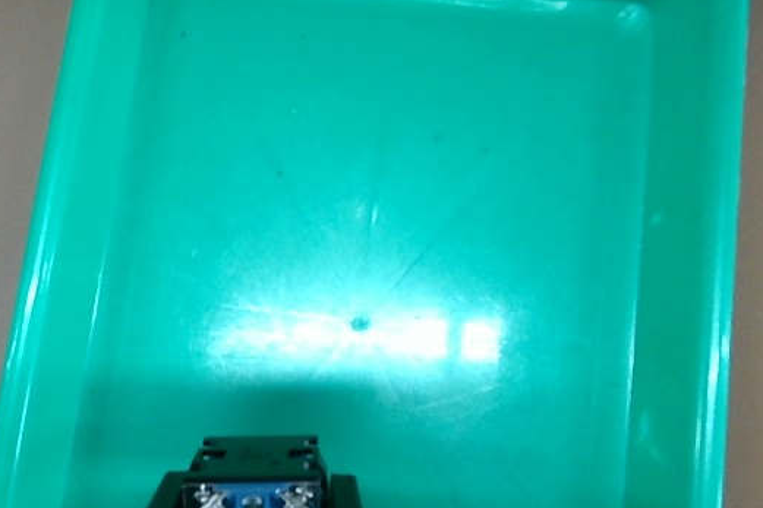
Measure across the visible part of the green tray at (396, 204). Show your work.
Actual size ≈ 25.3 cm
Opposite edges: (23, 266), (730, 301)
Size in pixels = sqrt((730 - 23)^2 + (301 - 266)^2) = 708 px
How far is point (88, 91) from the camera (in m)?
0.220
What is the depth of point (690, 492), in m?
0.193
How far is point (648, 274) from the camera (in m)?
0.218
